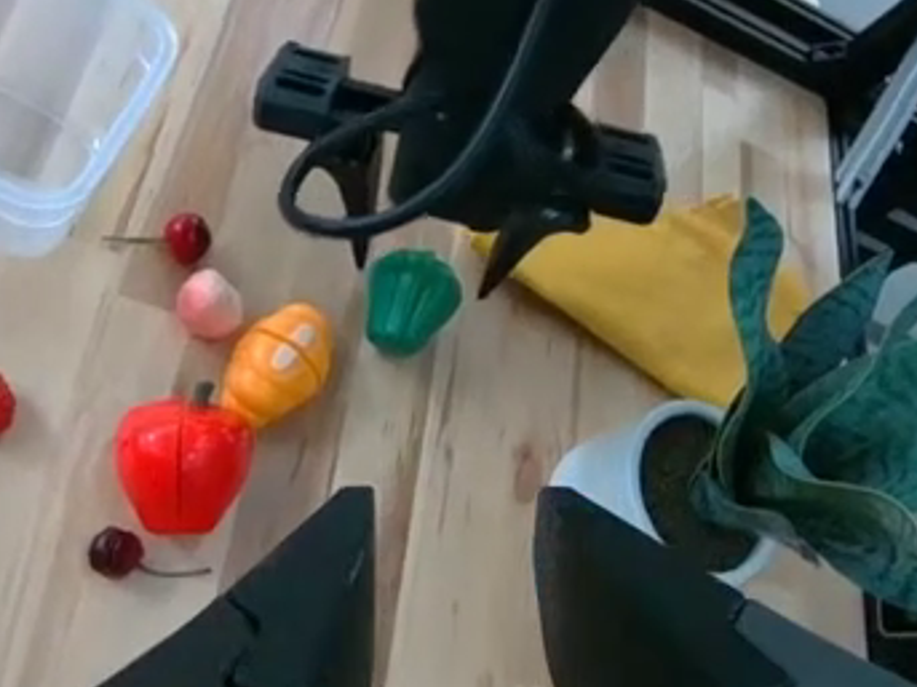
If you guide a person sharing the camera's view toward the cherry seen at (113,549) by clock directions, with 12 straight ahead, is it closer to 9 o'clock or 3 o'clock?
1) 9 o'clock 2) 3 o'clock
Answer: 1
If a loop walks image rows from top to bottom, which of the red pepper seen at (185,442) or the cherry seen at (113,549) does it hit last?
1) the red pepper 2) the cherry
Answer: 2
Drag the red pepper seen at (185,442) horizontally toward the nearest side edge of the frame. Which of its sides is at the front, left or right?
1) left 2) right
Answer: 1
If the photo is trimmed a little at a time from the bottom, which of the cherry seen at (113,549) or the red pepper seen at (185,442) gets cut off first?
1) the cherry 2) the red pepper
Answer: 1
